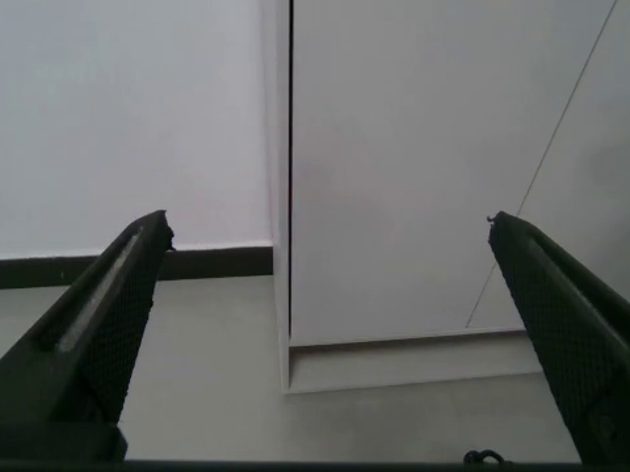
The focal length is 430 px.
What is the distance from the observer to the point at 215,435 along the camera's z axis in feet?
1.619

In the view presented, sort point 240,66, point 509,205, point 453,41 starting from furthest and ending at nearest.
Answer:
point 240,66
point 509,205
point 453,41

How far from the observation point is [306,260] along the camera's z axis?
36.7cm

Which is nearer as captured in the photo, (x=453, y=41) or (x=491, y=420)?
(x=453, y=41)

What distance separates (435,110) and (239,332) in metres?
0.409

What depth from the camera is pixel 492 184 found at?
0.347 metres

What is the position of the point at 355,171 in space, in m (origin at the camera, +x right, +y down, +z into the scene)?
(0.029, -0.048, 0.316)

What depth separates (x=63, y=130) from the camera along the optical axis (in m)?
0.486

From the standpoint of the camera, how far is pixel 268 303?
627mm

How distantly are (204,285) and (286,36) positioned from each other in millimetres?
457

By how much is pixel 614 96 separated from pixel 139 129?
1.512 feet

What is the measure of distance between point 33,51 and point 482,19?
43.6cm

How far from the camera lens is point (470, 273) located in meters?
0.417

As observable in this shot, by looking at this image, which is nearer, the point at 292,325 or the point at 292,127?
the point at 292,127

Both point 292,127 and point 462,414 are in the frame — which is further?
point 462,414

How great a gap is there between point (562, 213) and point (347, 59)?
0.241m

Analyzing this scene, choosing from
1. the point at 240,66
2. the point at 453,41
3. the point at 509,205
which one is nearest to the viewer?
the point at 453,41

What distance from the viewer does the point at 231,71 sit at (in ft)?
1.550

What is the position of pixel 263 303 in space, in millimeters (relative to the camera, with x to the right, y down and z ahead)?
(-77, 99, 622)

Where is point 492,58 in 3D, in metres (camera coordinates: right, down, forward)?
(0.114, -0.115, 0.280)

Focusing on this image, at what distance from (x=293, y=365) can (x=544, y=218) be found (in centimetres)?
33.4

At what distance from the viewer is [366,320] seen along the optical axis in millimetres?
439

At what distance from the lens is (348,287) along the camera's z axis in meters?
0.401
